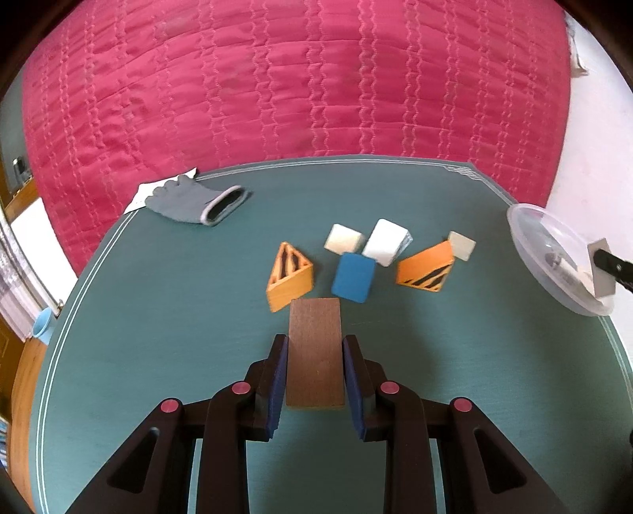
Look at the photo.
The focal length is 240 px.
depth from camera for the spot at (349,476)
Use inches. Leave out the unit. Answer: 4.3
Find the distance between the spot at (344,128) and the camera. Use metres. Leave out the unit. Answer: 0.424
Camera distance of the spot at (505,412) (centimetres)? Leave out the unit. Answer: 12.0
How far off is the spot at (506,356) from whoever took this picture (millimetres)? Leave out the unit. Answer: 152
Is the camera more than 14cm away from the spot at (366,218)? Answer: yes
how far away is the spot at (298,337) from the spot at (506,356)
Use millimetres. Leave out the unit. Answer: 176
